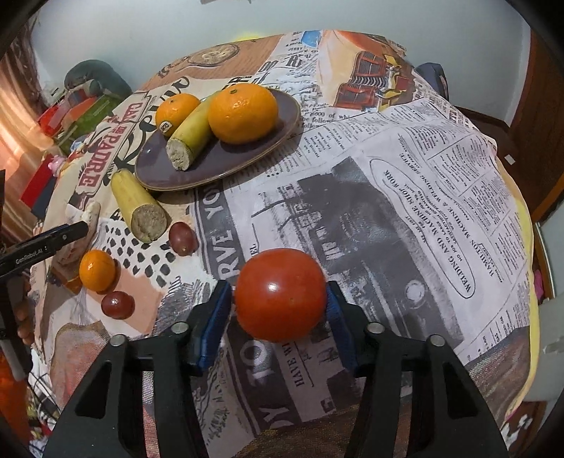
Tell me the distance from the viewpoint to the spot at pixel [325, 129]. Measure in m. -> The depth is 0.20 m.
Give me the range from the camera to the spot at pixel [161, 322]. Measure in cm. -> It's roughly 12 cm from the lens.
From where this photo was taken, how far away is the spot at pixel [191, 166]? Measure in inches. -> Maybe 8 in.
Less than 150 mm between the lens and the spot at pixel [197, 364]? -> yes
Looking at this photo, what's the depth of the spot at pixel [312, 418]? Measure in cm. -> 9 cm from the camera.
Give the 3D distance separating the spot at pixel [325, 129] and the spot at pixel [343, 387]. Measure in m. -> The distance is about 0.21 m.
